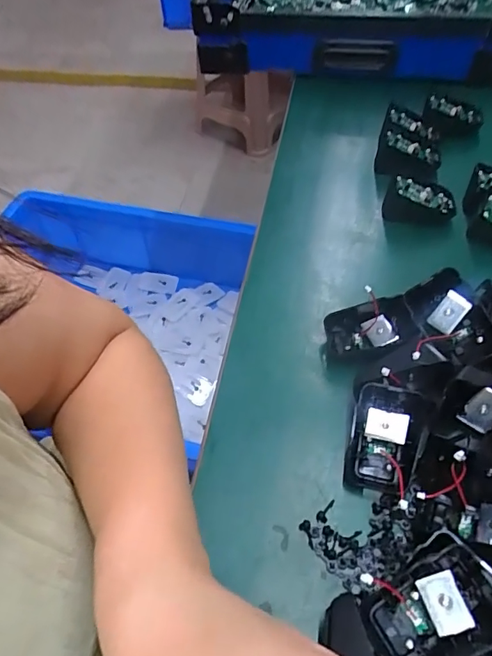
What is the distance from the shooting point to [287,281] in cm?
44.4

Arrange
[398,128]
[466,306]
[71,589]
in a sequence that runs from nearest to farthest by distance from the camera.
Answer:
[71,589] → [466,306] → [398,128]

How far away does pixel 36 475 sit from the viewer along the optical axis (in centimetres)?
20.4

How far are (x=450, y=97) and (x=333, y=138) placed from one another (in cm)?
14.8

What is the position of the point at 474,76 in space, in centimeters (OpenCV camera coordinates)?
(32.5, -35.8, 67.4)

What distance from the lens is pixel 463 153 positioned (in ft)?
1.778

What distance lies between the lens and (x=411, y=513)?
1.028 ft

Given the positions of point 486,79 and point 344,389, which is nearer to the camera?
point 344,389

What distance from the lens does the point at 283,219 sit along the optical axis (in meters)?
0.498

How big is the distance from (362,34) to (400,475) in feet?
1.867

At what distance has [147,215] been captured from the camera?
80.3 centimetres

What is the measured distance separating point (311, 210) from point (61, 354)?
328mm

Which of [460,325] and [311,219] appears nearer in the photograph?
[460,325]

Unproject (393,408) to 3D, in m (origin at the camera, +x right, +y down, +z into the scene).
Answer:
(0.102, 0.055, 0.328)

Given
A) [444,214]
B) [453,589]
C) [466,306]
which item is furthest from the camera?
[444,214]

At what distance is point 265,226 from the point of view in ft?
1.618

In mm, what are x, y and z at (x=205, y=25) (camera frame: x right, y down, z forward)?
(-56, -420, 658)

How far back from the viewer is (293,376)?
15.37 inches

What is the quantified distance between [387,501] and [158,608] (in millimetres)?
216

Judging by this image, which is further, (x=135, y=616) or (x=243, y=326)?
(x=243, y=326)

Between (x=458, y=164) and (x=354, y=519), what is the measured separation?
1.336 feet

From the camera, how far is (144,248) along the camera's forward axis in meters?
0.876

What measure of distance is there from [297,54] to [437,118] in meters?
0.213
